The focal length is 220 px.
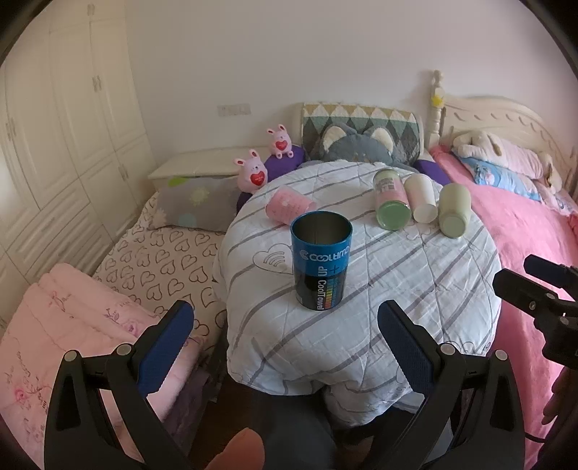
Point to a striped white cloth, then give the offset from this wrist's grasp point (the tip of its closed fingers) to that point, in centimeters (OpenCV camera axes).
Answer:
(397, 289), offset (15.8, 3.7, 14.7)

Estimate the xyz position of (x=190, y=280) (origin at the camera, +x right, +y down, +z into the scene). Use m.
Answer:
(-0.395, 0.174, 0.866)

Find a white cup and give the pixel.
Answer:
[421,198]

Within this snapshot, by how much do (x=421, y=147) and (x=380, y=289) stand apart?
1.075 metres

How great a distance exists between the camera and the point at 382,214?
360 millimetres

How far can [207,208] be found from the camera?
42.18 inches

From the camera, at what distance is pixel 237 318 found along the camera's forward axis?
309 mm

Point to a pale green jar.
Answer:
(454, 210)

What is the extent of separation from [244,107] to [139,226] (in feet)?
3.396

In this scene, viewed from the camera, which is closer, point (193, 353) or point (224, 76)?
point (193, 353)

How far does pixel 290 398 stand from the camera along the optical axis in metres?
0.334

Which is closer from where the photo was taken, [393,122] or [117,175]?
[393,122]

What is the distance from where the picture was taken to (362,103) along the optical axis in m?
1.077

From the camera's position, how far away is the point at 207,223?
1085 millimetres

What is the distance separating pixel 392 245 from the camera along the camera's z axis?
0.342 meters

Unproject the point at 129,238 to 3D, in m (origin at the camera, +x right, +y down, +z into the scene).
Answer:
(-0.955, -0.003, 1.127)

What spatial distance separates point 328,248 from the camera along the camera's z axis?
206mm

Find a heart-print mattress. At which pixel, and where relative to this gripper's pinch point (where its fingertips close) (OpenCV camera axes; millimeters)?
[159,253], offset (-640, 42, 876)

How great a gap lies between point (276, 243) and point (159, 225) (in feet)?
3.512

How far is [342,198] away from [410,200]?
0.474ft

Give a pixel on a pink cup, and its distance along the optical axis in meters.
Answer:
(290,208), 0.368 meters

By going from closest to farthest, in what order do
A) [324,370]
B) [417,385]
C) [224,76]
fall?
[417,385], [324,370], [224,76]
